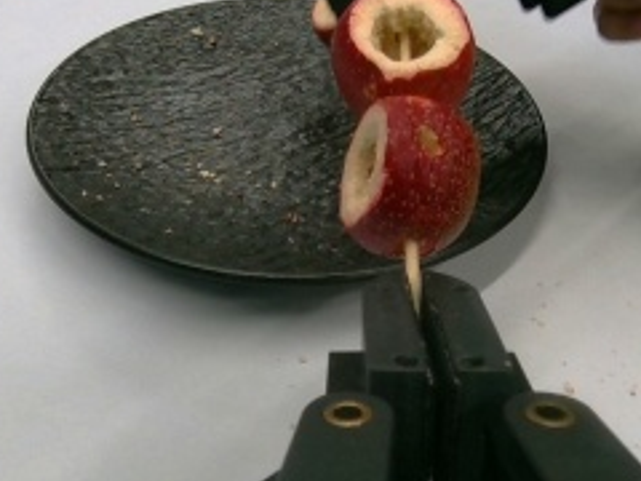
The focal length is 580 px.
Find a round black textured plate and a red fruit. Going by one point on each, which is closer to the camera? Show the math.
Round black textured plate: at (190, 121), depth: about 24.6 cm
Red fruit: at (412, 164), depth: about 10.4 cm
Comparison: 10.4 < 24.6
Answer: red fruit
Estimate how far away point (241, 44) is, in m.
0.29
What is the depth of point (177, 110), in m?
0.25
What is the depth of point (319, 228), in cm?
20.5
